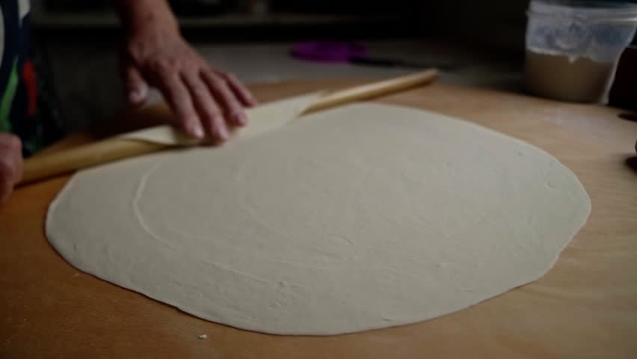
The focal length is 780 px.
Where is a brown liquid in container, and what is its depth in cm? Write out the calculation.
Pixel: (567, 77)
Endpoints: (524, 71), (608, 82)
Apparent span = √((608 - 524)² + (82 - 71)²) = 85 px
True span ≈ 13.4 cm
Depth = focal length × true span / apparent span = 780 × 13.4 / 85 = 123.0 cm
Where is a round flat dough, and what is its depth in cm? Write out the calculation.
Pixel: (327, 220)
Endpoints: (50, 235), (588, 209)
Apparent span = √((588 - 50)² + (235 - 209)²) = 539 px
True span ≈ 60.5 cm
Depth = focal length × true span / apparent span = 780 × 60.5 / 539 = 87.6 cm
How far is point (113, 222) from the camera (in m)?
0.89
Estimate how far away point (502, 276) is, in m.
0.79
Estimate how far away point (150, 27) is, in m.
1.21
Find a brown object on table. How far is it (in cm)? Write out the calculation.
Pixel: (143, 146)
Endpoints: (23, 173), (436, 75)
Apparent span = √((436 - 23)² + (173 - 75)²) = 424 px
True span ≈ 55.9 cm
Depth = focal length × true span / apparent span = 780 × 55.9 / 424 = 102.8 cm
